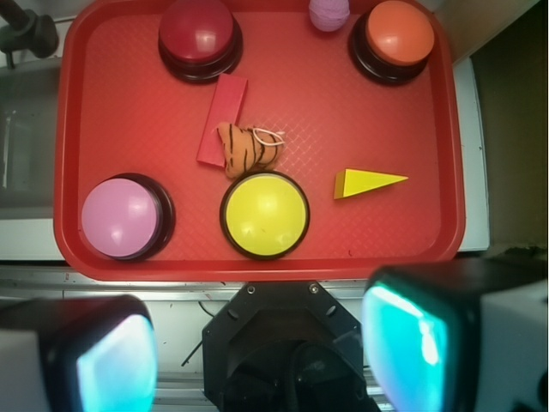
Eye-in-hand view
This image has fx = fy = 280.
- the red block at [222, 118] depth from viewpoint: 27.5 cm
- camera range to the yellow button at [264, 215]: 25.0 cm
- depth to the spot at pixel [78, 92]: 28.5 cm
